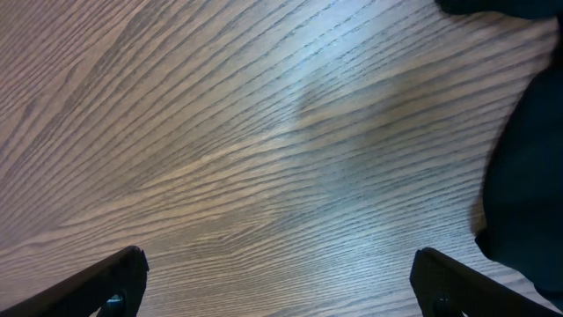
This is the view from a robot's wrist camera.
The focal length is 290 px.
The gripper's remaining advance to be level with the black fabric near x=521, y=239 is 6.8 centimetres.
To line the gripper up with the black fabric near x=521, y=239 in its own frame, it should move 15.0 centimetres to the right and 4.8 centimetres down.
